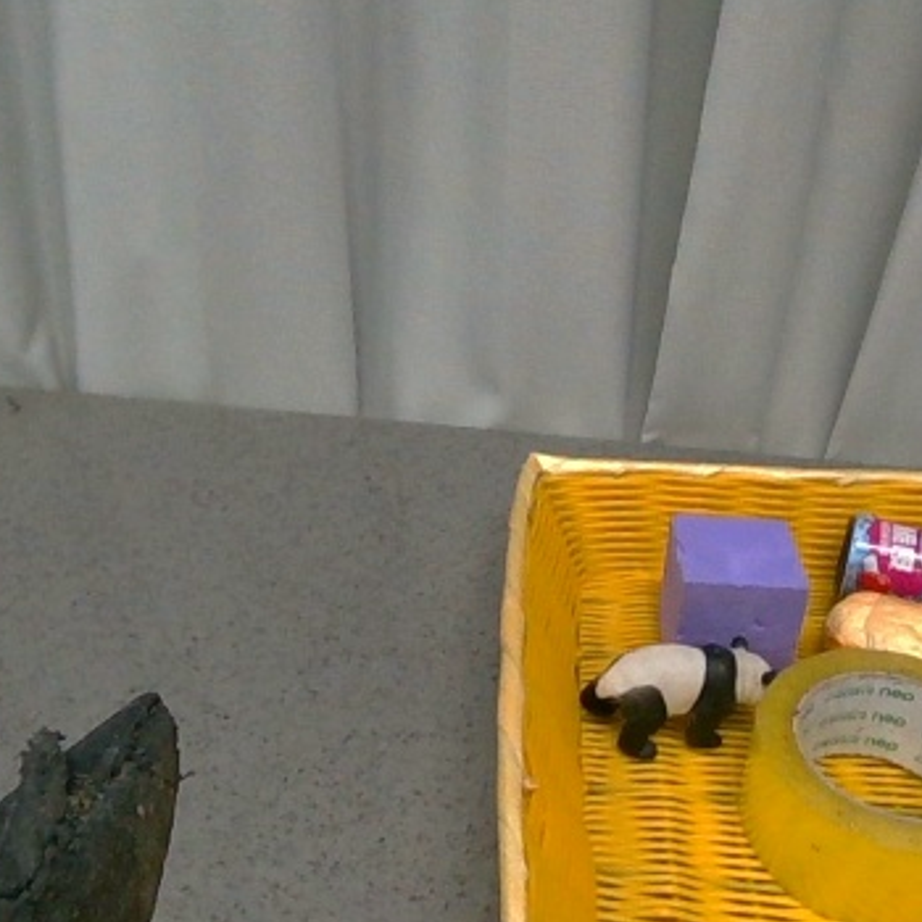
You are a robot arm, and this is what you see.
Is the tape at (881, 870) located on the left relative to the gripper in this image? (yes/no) no
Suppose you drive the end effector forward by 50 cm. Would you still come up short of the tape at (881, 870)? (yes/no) no
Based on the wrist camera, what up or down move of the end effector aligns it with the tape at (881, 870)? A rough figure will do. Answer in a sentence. In the gripper's frame, the tape at (881, 870) sits relative to its pointing line, up or down, at 23 cm down.
